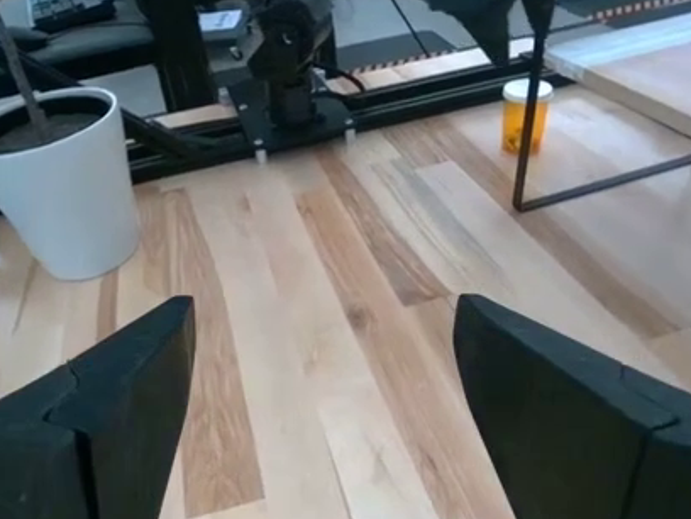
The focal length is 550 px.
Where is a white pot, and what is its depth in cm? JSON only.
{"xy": [58, 172], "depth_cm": 43.4}
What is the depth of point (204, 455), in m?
0.34
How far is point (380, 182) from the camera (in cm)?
57.0
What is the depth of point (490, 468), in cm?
30.6
